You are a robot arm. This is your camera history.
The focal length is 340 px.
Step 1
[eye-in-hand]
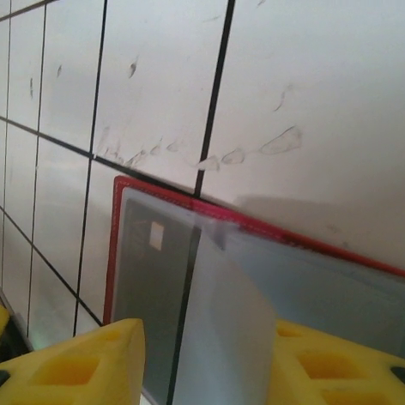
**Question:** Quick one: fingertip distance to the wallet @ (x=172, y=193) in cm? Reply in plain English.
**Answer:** The distance separating the wallet @ (x=172, y=193) from the fingertips is 7.1 centimetres.

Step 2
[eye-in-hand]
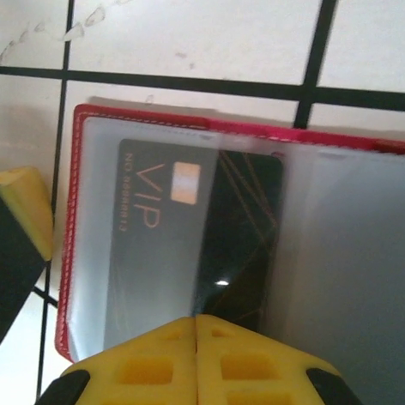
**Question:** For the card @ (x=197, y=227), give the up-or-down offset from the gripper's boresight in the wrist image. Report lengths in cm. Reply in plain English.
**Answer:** Measured in the wrist cam image, the card @ (x=197, y=227)'s vertical distance from the end effector's aim line is 2.3 centimetres up.

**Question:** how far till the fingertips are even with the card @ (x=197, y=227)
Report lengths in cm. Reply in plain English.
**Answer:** Ignoring sideways offset, the card @ (x=197, y=227) is ahead of the fingertips along the gripper's pointing direction by 1.9 centimetres.

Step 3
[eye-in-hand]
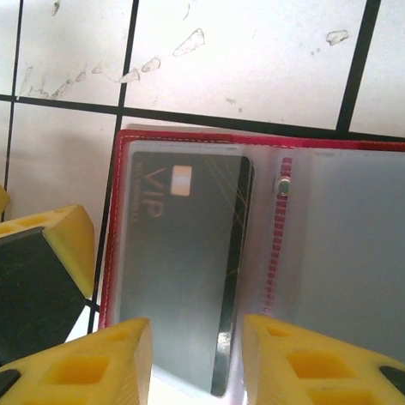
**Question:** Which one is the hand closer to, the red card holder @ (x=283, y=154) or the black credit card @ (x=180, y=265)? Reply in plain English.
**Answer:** Between the red card holder @ (x=283, y=154) and the black credit card @ (x=180, y=265), my fingertips are closest to the black credit card.

